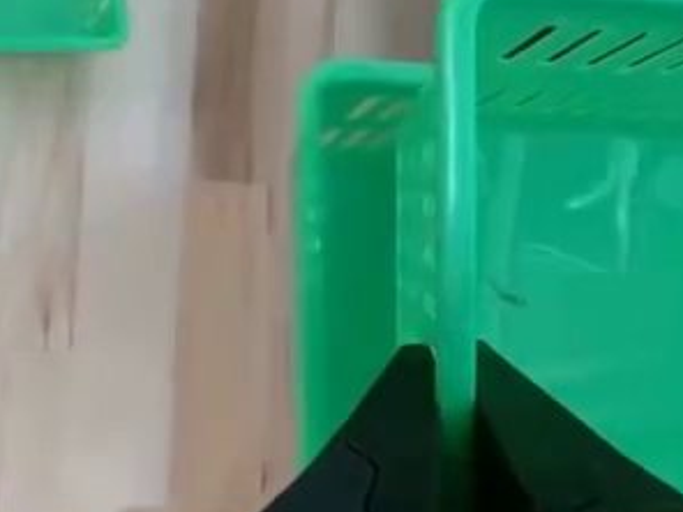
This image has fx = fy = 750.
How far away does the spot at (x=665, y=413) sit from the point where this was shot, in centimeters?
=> 17.3 centimeters
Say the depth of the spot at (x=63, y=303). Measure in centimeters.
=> 32.3 centimeters
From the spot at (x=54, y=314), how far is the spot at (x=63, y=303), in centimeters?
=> 0.6 centimeters
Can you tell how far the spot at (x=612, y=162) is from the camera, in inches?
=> 6.5 inches
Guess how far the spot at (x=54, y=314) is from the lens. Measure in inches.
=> 12.7 inches
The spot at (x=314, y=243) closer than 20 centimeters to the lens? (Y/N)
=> Y
